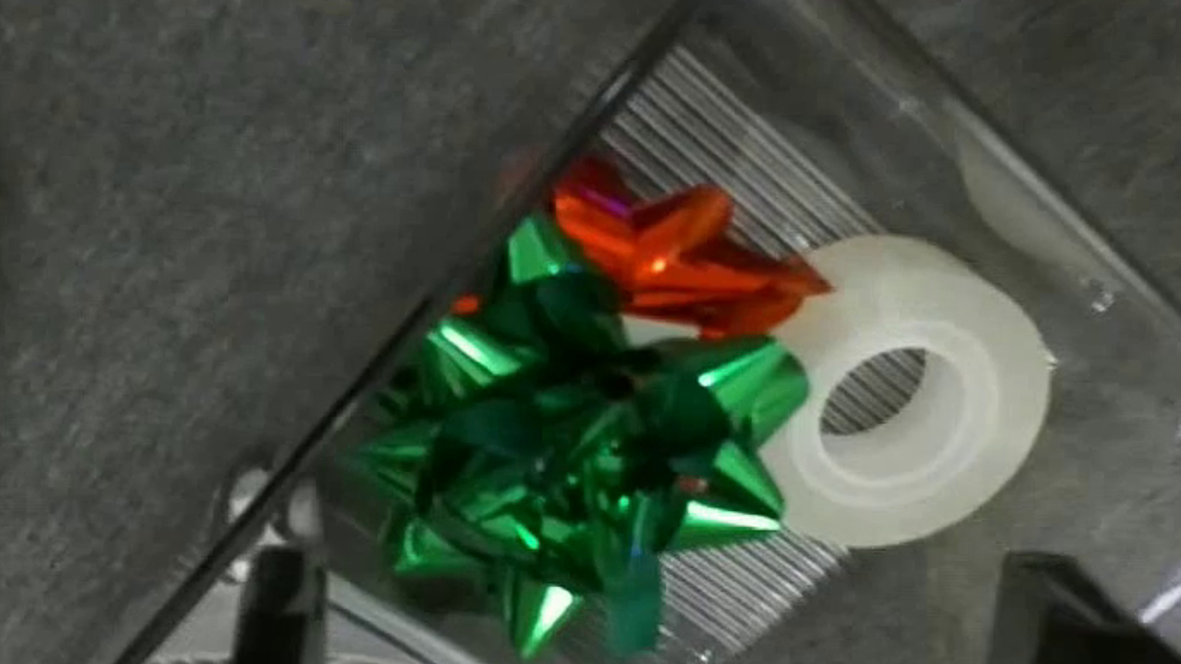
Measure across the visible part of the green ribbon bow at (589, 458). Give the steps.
True size ≈ 6.4 cm
Edges: (423, 348), (717, 544)
Apparent size = √((717 - 423)² + (544 - 348)²) = 353 px
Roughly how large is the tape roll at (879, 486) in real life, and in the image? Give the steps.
True size ≈ 5.7 cm
Edges: (889, 544), (927, 245)
Apparent size = √((927 - 889)² + (544 - 245)²) = 301 px
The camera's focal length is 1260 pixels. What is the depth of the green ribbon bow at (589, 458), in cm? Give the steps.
Depth = focal length · true size / apparent size = 1260 · 6.4 / 353 = 22.8 cm
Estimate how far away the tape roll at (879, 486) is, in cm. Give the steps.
Depth = focal length · true size / apparent size = 1260 · 5.7 / 301 = 23.9 cm
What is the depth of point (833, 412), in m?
0.23
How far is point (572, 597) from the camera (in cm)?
23.2
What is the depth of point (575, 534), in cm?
21.8
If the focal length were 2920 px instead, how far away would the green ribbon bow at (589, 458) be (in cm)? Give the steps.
Depth = focal length · true size / apparent size = 2920 · 6.4 / 353 = 52.9 cm
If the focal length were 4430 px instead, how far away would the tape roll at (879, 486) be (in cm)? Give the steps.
Depth = focal length · true size / apparent size = 4430 · 5.7 / 301 = 83.9 cm
